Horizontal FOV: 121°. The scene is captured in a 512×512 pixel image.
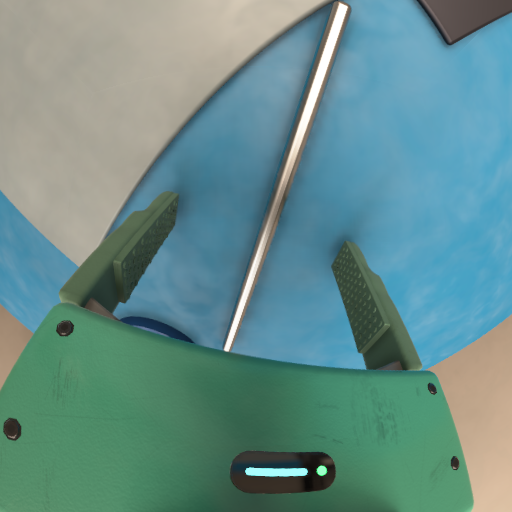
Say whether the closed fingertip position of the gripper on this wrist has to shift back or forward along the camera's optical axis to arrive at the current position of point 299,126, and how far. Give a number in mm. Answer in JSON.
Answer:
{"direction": "back", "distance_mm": 41}

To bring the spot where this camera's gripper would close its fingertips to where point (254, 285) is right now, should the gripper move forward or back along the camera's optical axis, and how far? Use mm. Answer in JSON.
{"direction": "forward", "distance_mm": 23}

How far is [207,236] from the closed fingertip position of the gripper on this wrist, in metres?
0.040

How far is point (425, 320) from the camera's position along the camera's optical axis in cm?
20.9

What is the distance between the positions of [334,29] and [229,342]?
9.43 inches

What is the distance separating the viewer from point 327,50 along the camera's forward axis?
0.262 feet

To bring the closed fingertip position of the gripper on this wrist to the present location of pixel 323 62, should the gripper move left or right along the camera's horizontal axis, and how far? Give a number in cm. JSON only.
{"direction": "right", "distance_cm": 2.8}

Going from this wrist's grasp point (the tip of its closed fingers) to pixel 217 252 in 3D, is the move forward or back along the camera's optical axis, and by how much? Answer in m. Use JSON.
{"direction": "forward", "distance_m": 0.024}

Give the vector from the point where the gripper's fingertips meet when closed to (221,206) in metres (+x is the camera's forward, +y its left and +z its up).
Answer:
(0.003, 0.025, 0.017)

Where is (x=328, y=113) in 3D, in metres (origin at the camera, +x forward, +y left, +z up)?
(0.111, -0.039, 0.077)

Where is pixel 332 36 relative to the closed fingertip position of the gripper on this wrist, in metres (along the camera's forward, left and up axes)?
(-0.070, -0.032, 0.087)

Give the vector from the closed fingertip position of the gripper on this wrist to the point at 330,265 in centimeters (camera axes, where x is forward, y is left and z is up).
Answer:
(2.6, -5.2, -2.1)

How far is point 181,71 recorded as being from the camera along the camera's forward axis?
95 millimetres

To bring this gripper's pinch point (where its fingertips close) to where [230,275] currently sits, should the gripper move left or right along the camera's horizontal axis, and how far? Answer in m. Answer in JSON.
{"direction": "left", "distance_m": 0.022}

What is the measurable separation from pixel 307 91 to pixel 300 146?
0.029 meters

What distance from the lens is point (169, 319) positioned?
221 mm

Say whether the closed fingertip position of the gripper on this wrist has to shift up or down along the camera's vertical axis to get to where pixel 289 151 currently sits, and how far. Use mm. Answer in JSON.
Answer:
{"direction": "up", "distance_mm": 38}

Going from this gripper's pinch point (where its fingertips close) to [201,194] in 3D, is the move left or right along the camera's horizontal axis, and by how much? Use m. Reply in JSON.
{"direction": "left", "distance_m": 0.037}

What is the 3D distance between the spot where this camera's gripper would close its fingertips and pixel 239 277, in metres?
0.051
